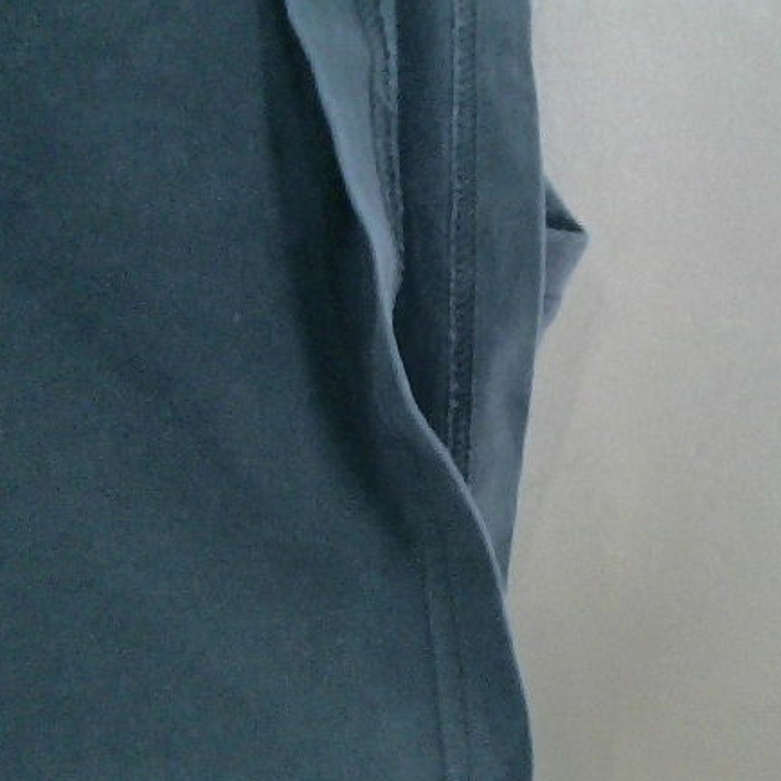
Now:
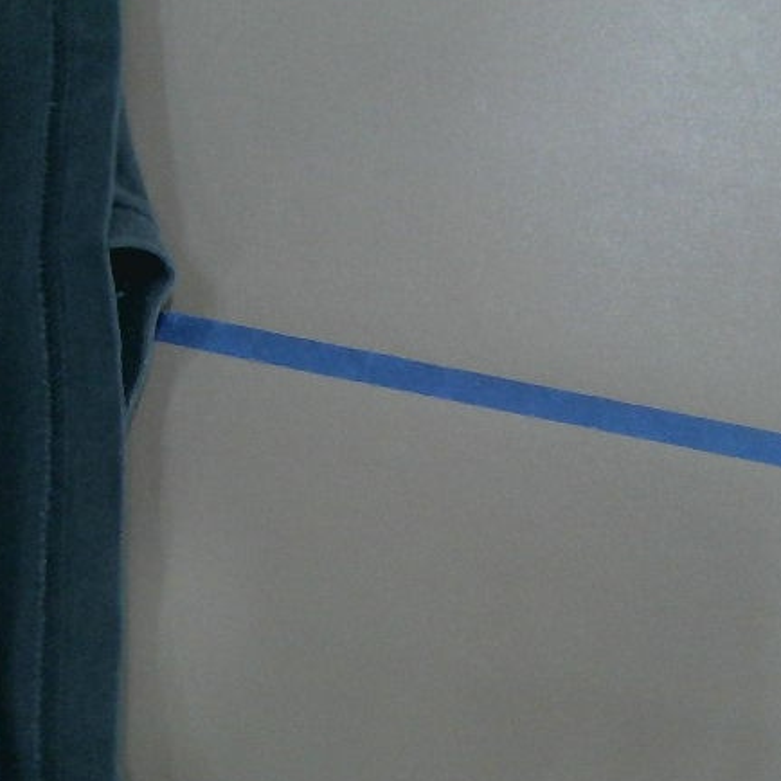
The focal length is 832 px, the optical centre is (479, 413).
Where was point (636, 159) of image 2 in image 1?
out of view
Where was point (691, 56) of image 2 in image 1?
out of view
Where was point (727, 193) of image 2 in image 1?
out of view
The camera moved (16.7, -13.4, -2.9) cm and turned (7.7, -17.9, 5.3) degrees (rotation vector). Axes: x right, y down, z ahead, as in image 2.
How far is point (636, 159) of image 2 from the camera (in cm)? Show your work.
In image 1: out of view, so can't triangulate
Depth ≈ 26.3 cm
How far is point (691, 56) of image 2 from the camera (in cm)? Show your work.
In image 1: out of view, so can't triangulate
Depth ≈ 26.9 cm
